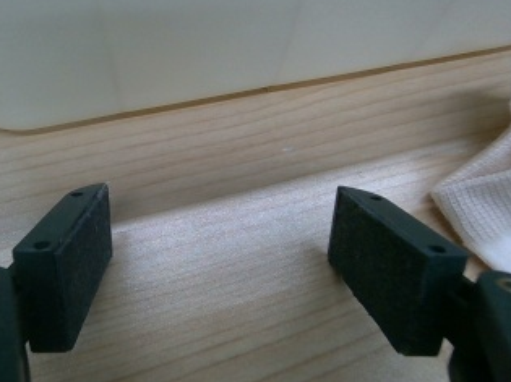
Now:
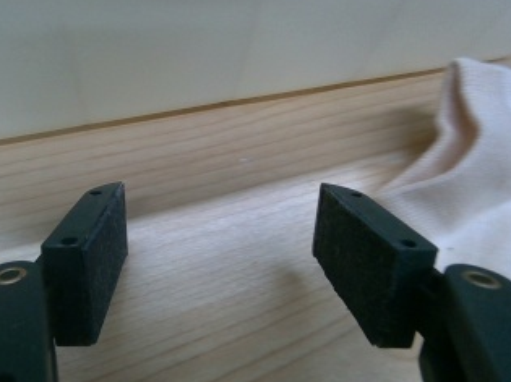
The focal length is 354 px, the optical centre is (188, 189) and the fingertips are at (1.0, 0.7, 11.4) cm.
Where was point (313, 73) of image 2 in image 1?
[364, 55]
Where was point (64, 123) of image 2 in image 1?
[99, 112]
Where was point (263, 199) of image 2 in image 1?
[307, 192]
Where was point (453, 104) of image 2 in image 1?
out of view
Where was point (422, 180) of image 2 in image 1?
[491, 173]
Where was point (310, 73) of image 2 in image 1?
[361, 55]
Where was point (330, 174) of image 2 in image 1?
[381, 164]
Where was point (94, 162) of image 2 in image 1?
[130, 152]
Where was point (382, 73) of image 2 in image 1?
[443, 53]
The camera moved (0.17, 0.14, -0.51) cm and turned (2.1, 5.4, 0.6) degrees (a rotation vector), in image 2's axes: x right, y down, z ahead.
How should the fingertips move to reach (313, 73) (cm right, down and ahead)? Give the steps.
Match in image 1: (364, 55)
Lens distortion: small
With the camera's turn undone = (364, 55) rotated by (-2.1, -5.4, -0.6) degrees = (321, 73)
Parallax in x = 321 − 313 = 8 px, too small to triangulate
Estimated depth ≈ 14.3 cm
Right of the camera = (x − centre x) × depth / focal length = (313 − 188) × 14.3 / 354 = 5.0 cm
Down from the camera = (y − centre y) × depth / focal length = (73 − 189) × 14.3 / 354 = -4.7 cm
From the fingertips = (right, down, depth) − fingertips = (5.0, -4.7, 14.3) − (1.0, 0.7, 11.4) = (4.0, -5.4, 2.9) cm
Would the fingertips close on that exact spot? no
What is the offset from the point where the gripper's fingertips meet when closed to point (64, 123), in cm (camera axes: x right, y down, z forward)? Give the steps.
Match in image 1: (99, 112)
Lens distortion: small
With the camera's turn undone = (99, 112) rotated by (-2.1, -5.4, -0.6) degrees = (63, 125)
Parallax in y = 125 − 123 = 2 px, too small to triangulate
Estimated depth ≈ 12.6 cm
Right of the camera = (x − centre x) × depth / focal length = (64 − 188) × 12.6 / 354 = -4.4 cm
Down from the camera = (y − centre y) × depth / focal length = (123 − 189) × 12.6 / 354 = -2.3 cm
From the fingertips = (right, down, depth) − fingertips = (-4.4, -2.3, 12.6) − (1.0, 0.7, 11.4) = (-5.4, -3.0, 1.2) cm
Would the fingertips close on that exact spot? no
